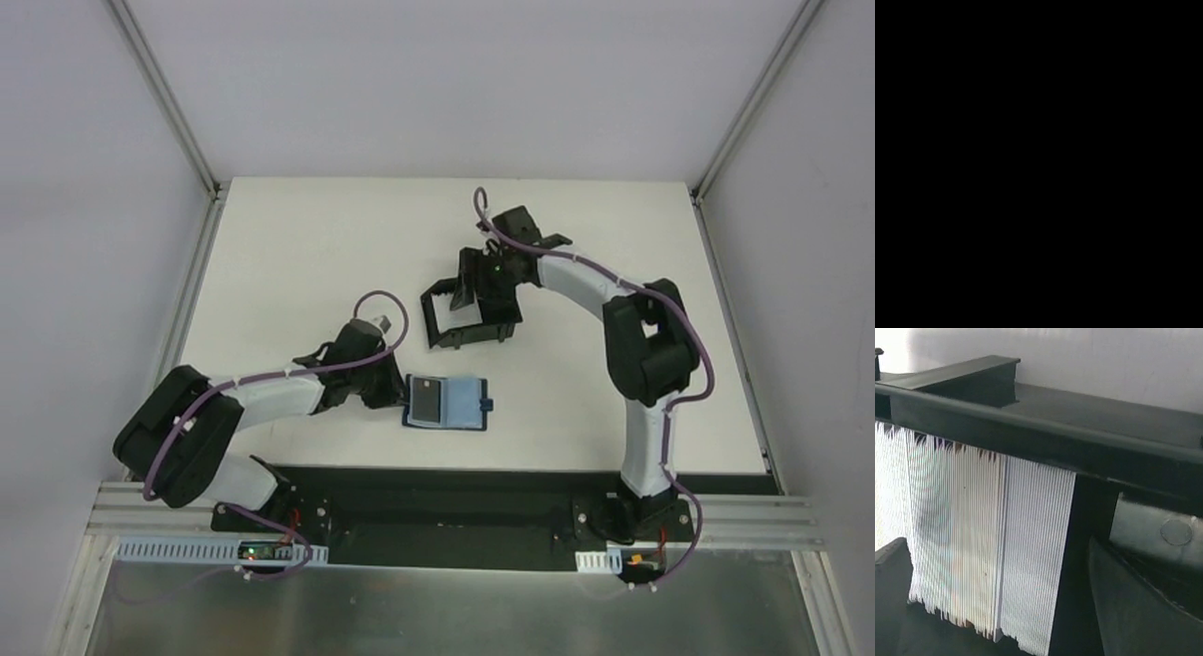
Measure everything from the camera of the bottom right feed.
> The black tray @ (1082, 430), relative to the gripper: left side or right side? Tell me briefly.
right
